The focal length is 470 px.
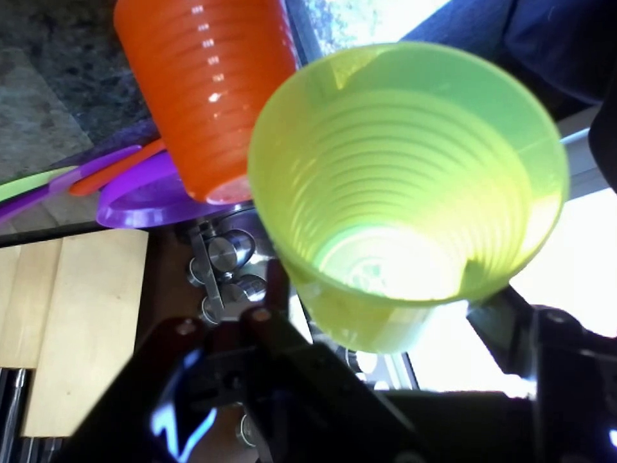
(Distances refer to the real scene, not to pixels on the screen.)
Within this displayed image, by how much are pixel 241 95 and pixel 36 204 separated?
0.933ft

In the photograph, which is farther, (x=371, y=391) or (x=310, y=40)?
(x=310, y=40)

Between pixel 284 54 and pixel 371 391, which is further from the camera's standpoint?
pixel 284 54

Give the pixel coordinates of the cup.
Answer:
(389,148)

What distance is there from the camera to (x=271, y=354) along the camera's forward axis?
0.334 feet

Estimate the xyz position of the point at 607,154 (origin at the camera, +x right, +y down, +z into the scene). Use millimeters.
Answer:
(184, -48, 300)

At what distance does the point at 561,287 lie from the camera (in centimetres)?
58.7

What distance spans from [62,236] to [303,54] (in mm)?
354

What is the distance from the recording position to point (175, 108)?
190 millimetres

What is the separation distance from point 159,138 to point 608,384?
12.00 inches

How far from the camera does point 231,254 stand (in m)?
0.555

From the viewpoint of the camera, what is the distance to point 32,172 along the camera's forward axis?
32.3 centimetres

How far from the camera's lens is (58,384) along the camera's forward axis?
17.97 inches

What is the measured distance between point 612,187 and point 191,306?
53.6 cm

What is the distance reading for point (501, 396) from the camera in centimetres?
9.8

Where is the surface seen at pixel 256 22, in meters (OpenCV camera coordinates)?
(-0.021, -0.084, 0.190)

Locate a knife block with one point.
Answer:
[61,322]

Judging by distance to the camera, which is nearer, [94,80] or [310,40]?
[94,80]

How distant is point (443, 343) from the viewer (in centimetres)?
72.4
